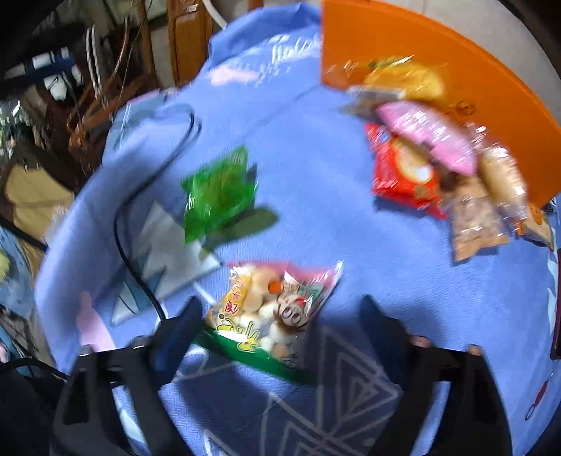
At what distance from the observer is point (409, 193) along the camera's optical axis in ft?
0.420

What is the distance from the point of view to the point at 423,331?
0.113 m

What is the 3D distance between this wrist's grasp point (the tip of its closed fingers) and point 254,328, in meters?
0.026

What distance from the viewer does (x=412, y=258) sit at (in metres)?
0.133

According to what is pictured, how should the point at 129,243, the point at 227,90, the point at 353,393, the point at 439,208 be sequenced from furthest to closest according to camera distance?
1. the point at 227,90
2. the point at 129,243
3. the point at 439,208
4. the point at 353,393

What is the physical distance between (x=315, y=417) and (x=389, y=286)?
0.099 metres

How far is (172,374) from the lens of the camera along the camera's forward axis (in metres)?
0.066

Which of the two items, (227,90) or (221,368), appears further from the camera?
(227,90)

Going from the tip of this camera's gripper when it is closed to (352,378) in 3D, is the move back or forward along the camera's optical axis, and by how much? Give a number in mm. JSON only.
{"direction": "back", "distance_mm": 20}

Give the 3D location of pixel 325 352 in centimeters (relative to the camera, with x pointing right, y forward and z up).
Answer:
(2.7, 11.7, -6.9)

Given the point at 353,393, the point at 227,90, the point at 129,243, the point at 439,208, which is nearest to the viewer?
the point at 353,393

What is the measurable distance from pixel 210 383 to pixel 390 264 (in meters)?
0.144

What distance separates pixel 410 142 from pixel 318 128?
87 millimetres

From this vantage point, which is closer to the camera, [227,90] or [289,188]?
[289,188]

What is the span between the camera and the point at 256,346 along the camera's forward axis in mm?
120

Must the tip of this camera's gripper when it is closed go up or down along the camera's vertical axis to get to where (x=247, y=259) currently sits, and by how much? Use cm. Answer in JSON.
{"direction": "up", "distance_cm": 2.3}

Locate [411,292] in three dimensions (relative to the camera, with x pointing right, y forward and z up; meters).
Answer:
(0.089, 0.124, -0.037)

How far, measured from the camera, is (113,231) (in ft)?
0.527

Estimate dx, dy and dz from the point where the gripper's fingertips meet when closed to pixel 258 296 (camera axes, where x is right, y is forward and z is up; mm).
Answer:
(-15, 2, 0)

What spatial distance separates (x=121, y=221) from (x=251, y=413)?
0.630ft

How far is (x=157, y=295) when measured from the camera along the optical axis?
136mm

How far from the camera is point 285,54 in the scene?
0.256 meters

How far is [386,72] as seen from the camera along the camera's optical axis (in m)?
0.120

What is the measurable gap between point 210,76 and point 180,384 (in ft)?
1.209

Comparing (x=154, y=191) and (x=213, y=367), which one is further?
(x=154, y=191)

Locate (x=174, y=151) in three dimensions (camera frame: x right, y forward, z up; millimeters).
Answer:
(-108, 187, 88)

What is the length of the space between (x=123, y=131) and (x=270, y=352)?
708 mm
